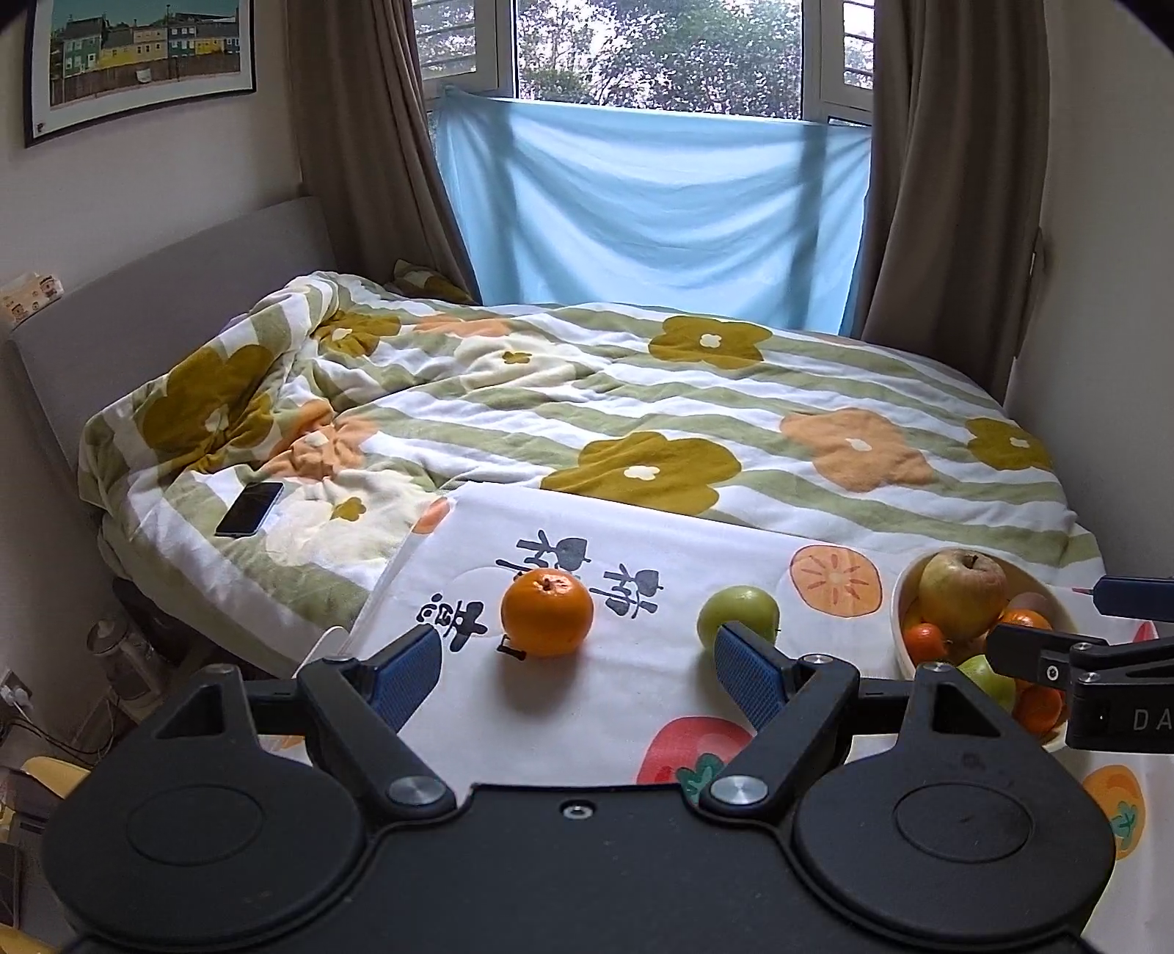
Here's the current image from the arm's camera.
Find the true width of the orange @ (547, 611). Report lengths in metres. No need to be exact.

0.06m.

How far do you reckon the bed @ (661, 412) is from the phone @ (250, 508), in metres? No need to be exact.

0.73m.

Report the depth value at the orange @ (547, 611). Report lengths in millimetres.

336mm.

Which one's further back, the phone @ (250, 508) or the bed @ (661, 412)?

The bed.

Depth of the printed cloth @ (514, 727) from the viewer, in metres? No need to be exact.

0.32m.

